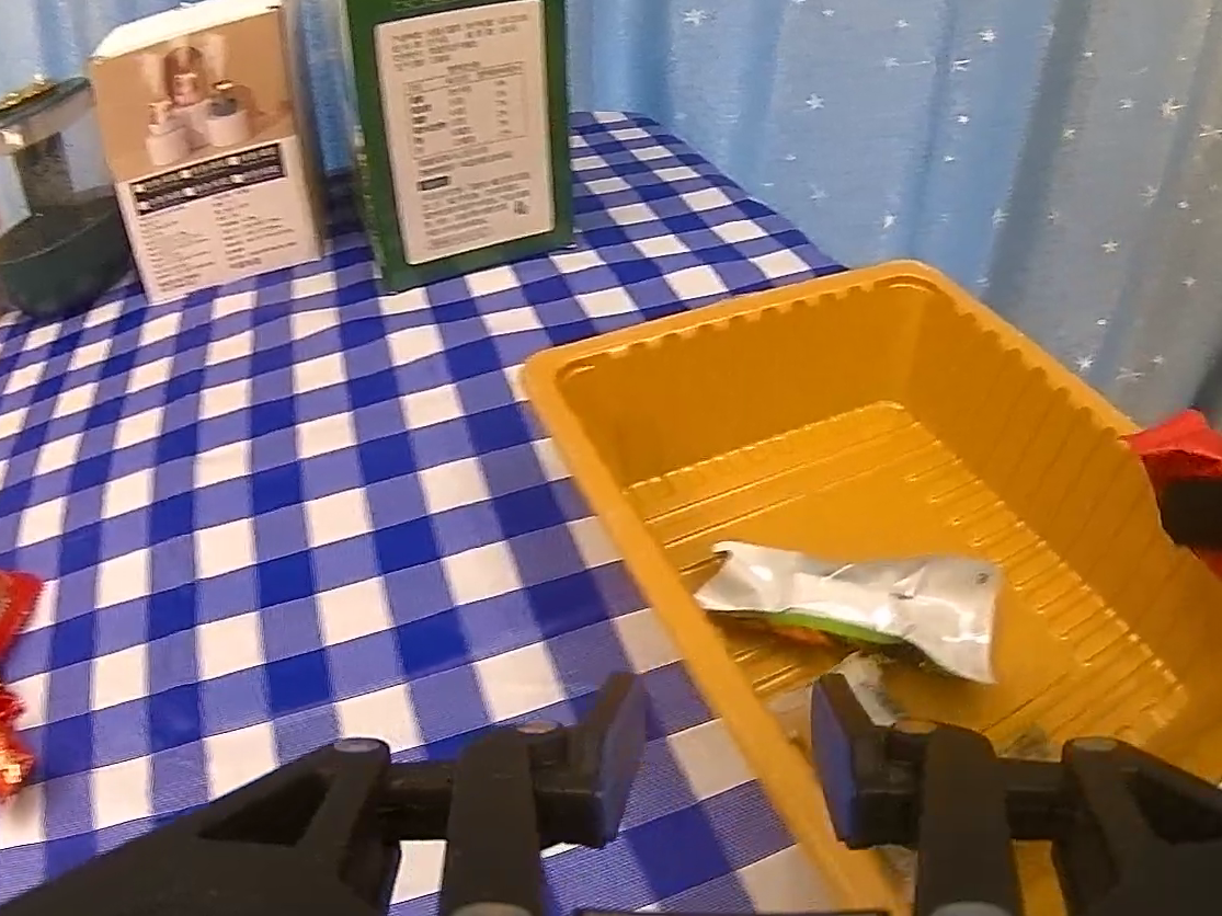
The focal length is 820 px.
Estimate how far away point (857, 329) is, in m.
0.383
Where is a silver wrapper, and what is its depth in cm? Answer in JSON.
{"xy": [864, 603], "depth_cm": 28.5}
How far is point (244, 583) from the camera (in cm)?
30.0
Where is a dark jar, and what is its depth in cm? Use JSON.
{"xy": [50, 227], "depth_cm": 40.8}
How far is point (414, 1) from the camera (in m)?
0.348
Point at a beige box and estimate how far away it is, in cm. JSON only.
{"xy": [208, 136], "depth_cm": 39.9}
